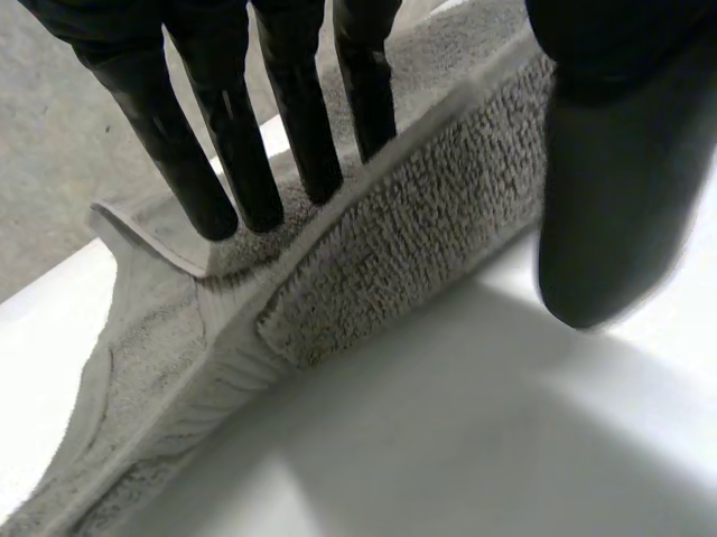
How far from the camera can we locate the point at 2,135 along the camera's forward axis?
1.655 ft

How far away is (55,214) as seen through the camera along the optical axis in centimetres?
55.1

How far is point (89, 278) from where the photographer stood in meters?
0.456

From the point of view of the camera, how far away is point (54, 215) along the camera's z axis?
551 mm

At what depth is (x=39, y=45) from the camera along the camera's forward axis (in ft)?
1.625

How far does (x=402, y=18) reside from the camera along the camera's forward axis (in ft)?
2.228

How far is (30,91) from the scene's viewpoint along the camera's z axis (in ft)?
1.653

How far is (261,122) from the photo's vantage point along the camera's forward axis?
2.073 ft

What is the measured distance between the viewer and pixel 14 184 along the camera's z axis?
0.523m
